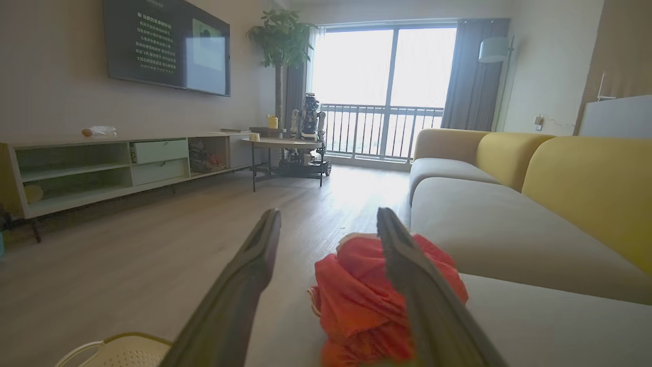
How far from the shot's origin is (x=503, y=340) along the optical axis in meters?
0.327

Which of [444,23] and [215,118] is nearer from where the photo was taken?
[215,118]

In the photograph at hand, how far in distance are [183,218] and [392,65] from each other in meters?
3.661

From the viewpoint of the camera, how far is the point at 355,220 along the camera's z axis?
71.37 inches

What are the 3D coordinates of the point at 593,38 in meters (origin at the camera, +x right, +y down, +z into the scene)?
(1.658, -0.967, 1.415)

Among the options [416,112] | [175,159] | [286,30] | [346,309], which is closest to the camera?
[346,309]

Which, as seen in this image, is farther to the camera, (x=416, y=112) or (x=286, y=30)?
(x=416, y=112)

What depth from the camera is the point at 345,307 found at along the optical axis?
30.0cm

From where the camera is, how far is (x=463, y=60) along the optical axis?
334.0 cm

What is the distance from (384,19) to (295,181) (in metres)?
2.745

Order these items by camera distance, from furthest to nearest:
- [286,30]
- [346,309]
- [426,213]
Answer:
[286,30]
[426,213]
[346,309]

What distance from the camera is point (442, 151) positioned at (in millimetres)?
2805

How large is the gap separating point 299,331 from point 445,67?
4232 mm

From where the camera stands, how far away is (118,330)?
76.6 centimetres

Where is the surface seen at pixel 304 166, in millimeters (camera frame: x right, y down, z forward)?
(-259, -343, 3091)

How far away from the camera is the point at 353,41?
3972 mm

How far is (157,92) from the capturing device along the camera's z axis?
81.01 inches

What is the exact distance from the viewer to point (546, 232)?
0.765m

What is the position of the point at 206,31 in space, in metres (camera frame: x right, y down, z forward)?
(-1.135, -1.551, 2.317)

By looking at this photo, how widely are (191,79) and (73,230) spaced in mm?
1562

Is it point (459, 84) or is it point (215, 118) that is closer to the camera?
point (215, 118)

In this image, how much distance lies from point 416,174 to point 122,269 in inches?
76.88

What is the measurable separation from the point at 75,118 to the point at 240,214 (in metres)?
1.227
